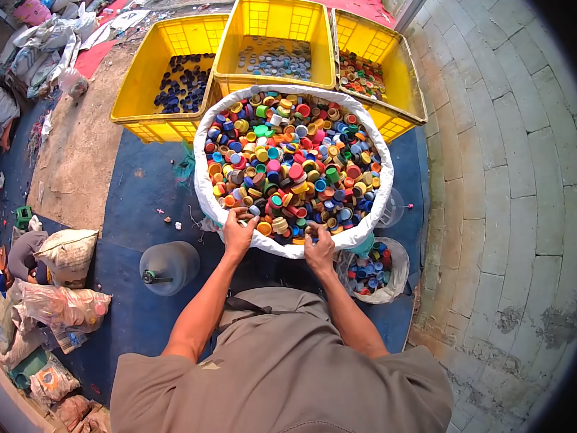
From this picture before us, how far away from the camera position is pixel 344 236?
617mm

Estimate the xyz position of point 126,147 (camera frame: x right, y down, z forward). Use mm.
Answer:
(-1213, -533, 1283)

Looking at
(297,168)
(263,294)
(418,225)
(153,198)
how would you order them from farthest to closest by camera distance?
(418,225)
(153,198)
(297,168)
(263,294)

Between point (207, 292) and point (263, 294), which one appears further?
point (263, 294)

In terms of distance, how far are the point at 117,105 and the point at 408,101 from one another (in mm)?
1312

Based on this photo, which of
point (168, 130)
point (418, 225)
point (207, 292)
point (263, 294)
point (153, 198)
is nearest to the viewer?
point (207, 292)

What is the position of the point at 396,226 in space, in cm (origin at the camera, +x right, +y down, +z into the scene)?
(78.6, 6.9, 146.7)

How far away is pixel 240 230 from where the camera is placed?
495 mm

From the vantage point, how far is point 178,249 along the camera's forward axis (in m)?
1.03

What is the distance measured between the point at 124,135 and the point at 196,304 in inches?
62.91

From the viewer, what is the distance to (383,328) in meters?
1.46

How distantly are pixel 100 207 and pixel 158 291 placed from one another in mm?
958

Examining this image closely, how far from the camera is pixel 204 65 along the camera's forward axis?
36.84 inches

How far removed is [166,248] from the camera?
1.00 meters

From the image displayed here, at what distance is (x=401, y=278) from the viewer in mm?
1095

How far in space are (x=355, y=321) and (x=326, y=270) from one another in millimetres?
137

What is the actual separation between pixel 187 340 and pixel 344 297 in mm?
335

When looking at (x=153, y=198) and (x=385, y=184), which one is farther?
(x=153, y=198)

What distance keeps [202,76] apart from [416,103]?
106.8 cm

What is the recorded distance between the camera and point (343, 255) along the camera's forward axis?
4.549ft

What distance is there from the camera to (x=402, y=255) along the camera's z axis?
3.678 ft

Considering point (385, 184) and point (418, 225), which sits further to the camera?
point (418, 225)

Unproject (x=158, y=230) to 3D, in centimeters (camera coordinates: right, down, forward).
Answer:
(-87.0, 9.4, 130.2)
